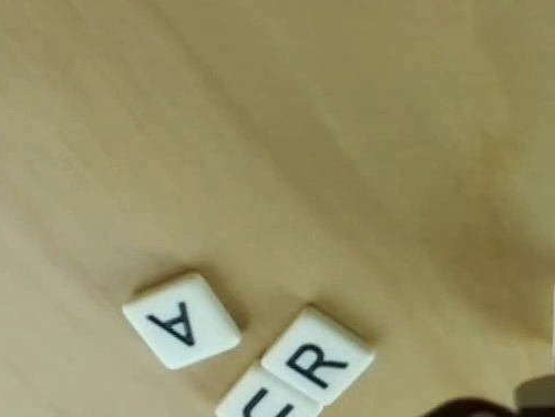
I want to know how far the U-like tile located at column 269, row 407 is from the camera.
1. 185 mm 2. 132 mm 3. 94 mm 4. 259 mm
1
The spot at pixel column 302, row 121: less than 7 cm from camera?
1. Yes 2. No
2
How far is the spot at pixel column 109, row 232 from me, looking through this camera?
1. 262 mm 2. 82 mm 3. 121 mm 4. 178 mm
4
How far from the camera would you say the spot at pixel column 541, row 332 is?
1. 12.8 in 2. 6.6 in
2
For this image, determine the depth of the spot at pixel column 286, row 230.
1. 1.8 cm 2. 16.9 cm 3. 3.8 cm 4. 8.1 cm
2
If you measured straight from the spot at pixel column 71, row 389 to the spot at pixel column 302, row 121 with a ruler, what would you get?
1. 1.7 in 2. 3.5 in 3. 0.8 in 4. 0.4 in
2
